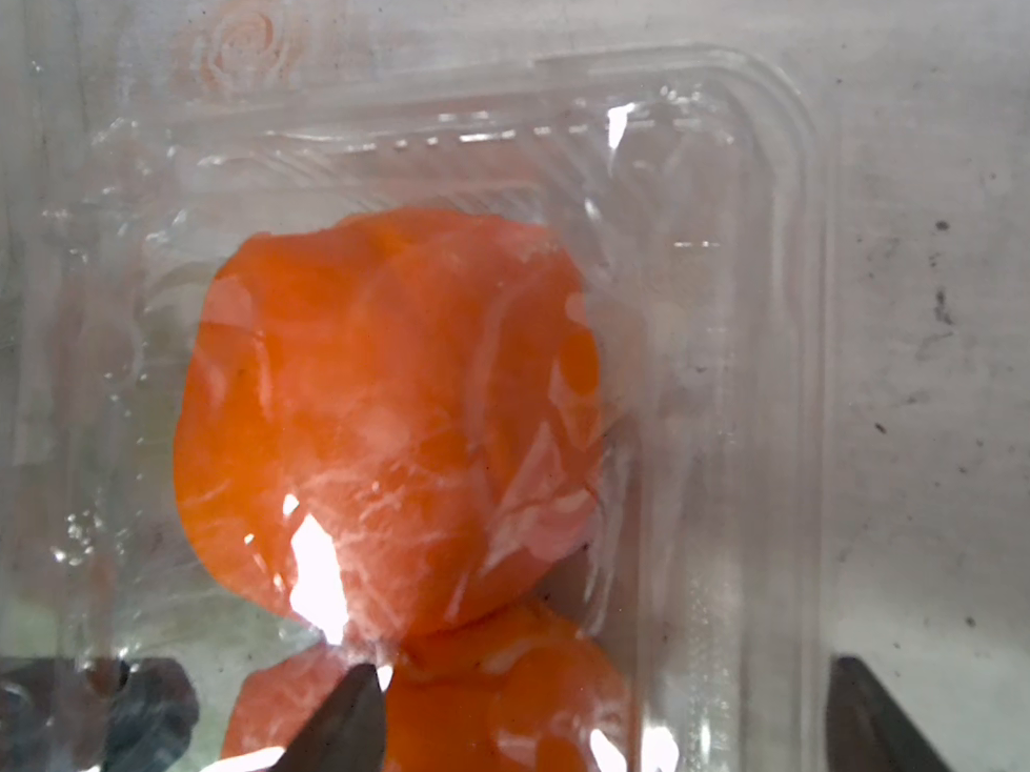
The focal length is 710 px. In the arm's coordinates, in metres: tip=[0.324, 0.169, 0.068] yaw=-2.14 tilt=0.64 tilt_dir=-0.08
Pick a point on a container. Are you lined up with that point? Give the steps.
Container: pixel (714, 608)
Spot straight below the gripper: (700, 564)
Gap right in the picture ≈ 0.003 m
Gap up in the picture ≈ -0.008 m
Picture right, in the arm's axes = (cos(yaw), sin(yaw)) = (cos(-2.14), sin(-2.14)) = (-0.539, -0.842)
Picture up, in the arm's axes = (-sin(yaw), cos(yaw)) = (0.842, -0.539)
Move = gap right × picture right + gap up × picture up = 0.003 × (-0.539, -0.842) + (-0.008) × (0.842, -0.539) = (-0.008, 0.002) m
Target = tip + move = (0.324, 0.169) + (-0.008, 0.002) = (0.316, 0.171) m
Length of the move = √((-0.008)² + 0.002²) = 0.008 m
Lined up (within 0.02 m)? 0.008 < 0.02, so yes
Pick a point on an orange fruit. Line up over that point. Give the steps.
Orange fruit: pixel (391, 380)
Spot straight below the gripper: (700, 564)
Gap right in the picture ≈ -0.039 m
Gap up in the picture ≈ 0.038 m
Picture right, in the arm's axes = (cos(yaw), sin(yaw)) = (cos(-2.14), sin(-2.14)) = (-0.539, -0.842)
Picture up, in the arm's axes = (-sin(yaw), cos(yaw)) = (0.842, -0.539)
Move = gap right × picture right + gap up × picture up = -0.039 × (-0.539, -0.842) + 0.038 × (0.842, -0.539) = (0.053, 0.012) m
Target = tip + move = (0.324, 0.169) + (0.053, 0.012) = (0.377, 0.181) m
Length of the move = √(0.053² + 0.012²) = 0.054 m
Lined up before the move (within 0.02 m)? 0.054 ≥ 0.02, so no
